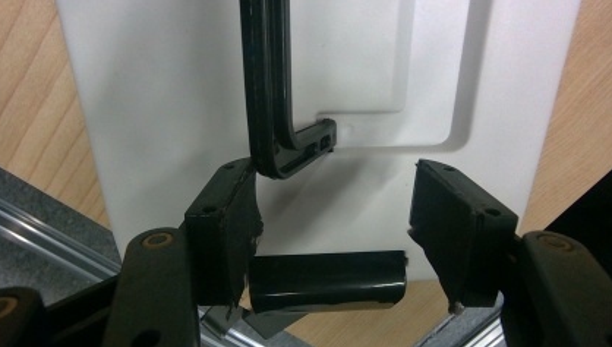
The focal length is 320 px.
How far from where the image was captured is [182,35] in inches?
4.19

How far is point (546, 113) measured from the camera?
0.123 metres

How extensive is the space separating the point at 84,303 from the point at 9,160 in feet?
0.390

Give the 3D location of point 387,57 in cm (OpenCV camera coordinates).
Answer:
(3.0, -4.2, 11.6)

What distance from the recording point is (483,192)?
7.9 centimetres

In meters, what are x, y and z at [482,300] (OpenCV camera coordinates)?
(0.042, 0.030, 0.075)

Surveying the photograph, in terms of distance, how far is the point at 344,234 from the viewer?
0.138m

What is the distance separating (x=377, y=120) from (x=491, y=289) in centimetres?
7.2

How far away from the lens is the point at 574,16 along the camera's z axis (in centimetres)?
11.3

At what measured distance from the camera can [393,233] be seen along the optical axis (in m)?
0.139

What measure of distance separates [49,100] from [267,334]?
6.02 inches

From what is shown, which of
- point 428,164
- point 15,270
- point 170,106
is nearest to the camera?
point 428,164

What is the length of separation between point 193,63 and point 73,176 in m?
0.086

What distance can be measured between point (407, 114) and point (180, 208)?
9.5 centimetres

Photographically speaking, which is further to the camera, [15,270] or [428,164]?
[15,270]

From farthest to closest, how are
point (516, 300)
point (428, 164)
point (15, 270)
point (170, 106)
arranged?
point (15, 270)
point (170, 106)
point (428, 164)
point (516, 300)

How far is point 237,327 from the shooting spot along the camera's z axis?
0.170m

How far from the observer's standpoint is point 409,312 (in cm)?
18.1

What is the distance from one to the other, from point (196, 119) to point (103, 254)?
813 millimetres

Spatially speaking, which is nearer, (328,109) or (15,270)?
(328,109)

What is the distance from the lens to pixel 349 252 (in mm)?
141

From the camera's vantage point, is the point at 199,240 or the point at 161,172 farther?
the point at 161,172

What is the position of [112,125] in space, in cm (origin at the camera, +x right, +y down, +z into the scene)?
(-7.0, -1.7, 11.4)
